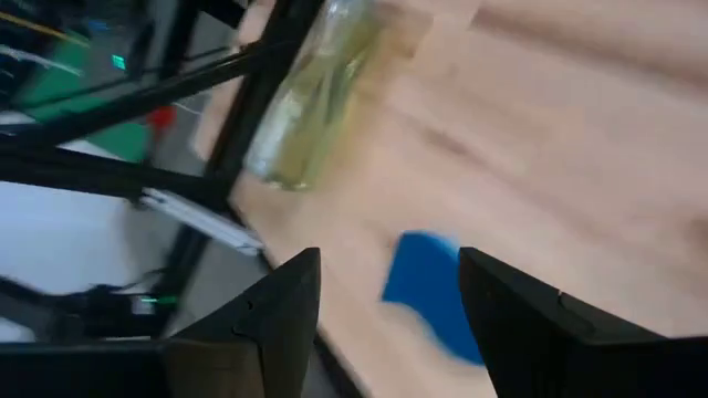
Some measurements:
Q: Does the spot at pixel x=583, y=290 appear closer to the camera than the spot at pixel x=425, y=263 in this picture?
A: Yes
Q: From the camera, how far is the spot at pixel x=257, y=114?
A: Roughly 487 millimetres
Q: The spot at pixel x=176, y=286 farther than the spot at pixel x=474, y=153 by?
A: Roughly 238 millimetres
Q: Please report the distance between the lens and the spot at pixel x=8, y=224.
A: Roughly 2067 millimetres
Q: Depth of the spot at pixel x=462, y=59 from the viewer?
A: Roughly 307 millimetres
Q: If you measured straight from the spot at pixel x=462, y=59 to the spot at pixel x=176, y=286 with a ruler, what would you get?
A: Roughly 489 millimetres
